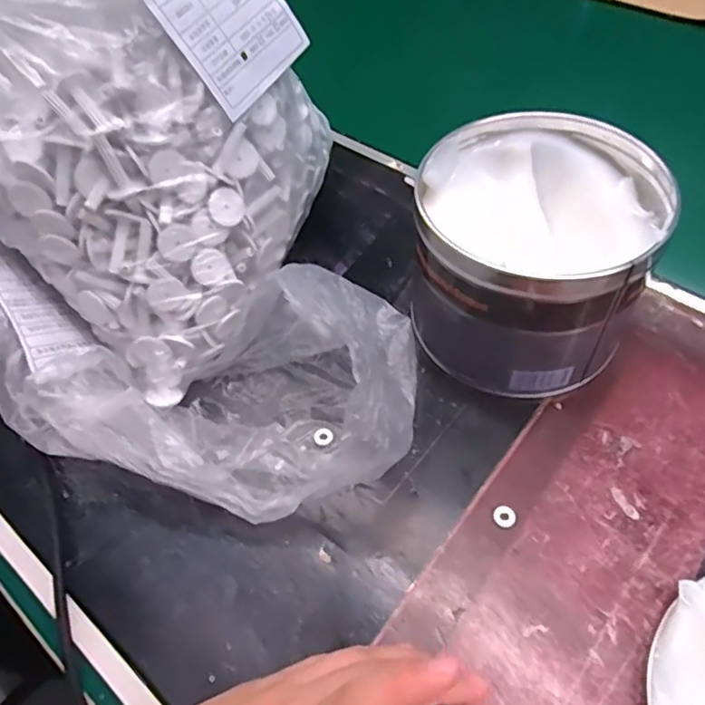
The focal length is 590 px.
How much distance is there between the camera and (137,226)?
303 mm

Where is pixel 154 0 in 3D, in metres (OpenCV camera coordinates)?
(-0.090, -0.161, 0.270)

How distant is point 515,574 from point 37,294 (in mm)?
301

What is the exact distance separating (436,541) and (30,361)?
23.5cm

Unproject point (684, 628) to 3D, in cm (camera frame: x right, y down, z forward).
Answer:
(14.2, 11.8, 25.2)

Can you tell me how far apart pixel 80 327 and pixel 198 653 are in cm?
19.3

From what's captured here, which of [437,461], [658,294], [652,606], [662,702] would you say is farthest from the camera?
[658,294]

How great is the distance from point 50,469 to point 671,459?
339 mm

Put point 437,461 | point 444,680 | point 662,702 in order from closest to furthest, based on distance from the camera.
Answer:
point 444,680 → point 662,702 → point 437,461

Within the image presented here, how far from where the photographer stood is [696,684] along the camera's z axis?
24.0 centimetres

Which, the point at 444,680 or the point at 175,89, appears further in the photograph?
the point at 175,89

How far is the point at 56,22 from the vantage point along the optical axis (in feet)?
0.91

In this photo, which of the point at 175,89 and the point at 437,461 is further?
the point at 437,461

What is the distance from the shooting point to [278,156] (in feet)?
1.09

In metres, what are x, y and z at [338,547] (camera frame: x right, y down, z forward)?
(-0.007, 0.099, 0.300)

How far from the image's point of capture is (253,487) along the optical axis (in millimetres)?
312

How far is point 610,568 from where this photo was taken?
28.5cm

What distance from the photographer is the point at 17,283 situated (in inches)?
13.13

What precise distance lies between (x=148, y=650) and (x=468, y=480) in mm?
176

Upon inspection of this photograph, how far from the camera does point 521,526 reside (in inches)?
11.74

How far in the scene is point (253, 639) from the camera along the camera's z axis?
0.914ft

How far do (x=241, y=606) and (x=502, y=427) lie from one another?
0.17 metres
